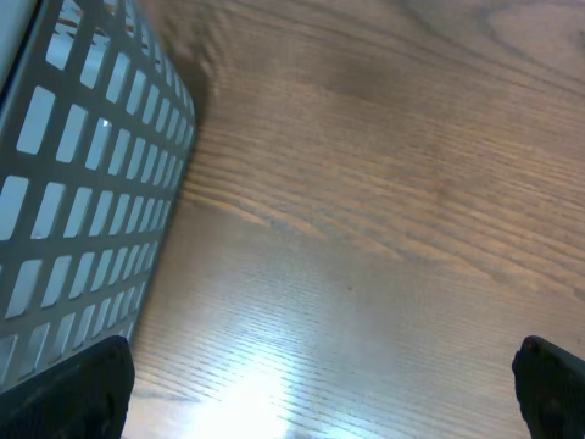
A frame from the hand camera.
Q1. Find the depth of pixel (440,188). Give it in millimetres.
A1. 379

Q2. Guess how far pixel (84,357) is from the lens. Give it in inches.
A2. 3.4

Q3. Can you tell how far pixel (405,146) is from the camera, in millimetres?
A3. 385

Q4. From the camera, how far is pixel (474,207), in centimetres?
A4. 37.6

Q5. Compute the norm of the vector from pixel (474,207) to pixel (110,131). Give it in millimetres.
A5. 319

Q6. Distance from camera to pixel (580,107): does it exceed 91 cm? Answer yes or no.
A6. No

